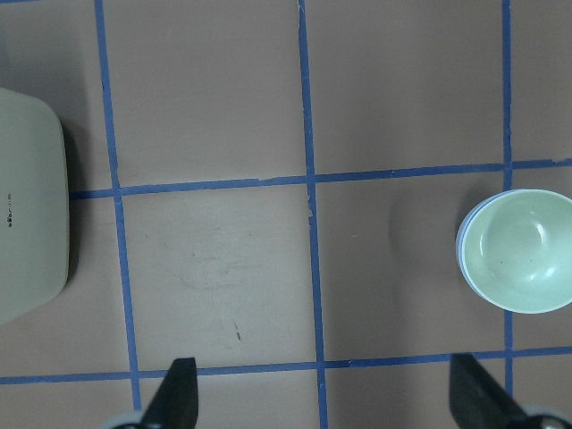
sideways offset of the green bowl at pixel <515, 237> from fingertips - right 0.264 m
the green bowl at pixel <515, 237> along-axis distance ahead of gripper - 0.354 m
